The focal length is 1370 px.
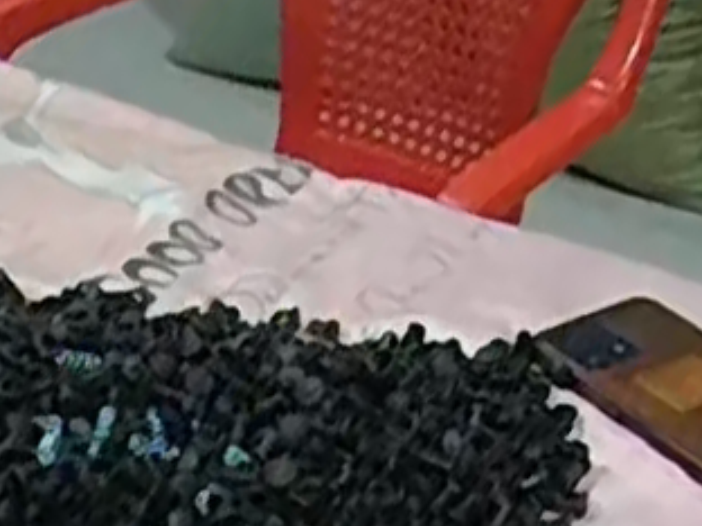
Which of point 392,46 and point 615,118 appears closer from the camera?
point 615,118

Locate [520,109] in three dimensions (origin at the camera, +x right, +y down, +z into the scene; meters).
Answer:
(0.127, -0.115, 1.020)

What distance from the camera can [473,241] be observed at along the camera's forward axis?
2.265ft

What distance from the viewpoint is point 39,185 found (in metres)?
0.744

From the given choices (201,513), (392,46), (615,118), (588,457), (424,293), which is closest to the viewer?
(201,513)

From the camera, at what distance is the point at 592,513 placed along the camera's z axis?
519 millimetres

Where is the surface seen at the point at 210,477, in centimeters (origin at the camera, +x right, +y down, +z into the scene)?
(-5.0, 7.6, 48.9)

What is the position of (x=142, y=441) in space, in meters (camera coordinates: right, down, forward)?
(-0.076, 0.066, 0.510)

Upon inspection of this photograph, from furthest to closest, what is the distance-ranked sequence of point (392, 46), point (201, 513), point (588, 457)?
1. point (392, 46)
2. point (588, 457)
3. point (201, 513)

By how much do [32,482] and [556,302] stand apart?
0.893 ft

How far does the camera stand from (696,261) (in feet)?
6.109

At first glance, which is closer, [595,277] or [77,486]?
[77,486]

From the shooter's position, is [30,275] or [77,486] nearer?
[77,486]

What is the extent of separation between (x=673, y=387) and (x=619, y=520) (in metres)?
0.087

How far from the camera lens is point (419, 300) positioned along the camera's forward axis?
654mm

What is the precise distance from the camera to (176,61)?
2.196m

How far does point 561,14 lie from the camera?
962 mm

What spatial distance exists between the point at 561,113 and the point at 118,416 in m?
0.501

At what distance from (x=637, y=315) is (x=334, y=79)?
0.522 m

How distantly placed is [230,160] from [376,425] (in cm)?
30.6

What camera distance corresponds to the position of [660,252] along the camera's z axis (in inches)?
72.68

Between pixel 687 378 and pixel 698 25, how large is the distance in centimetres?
115.7

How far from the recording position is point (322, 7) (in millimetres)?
1066
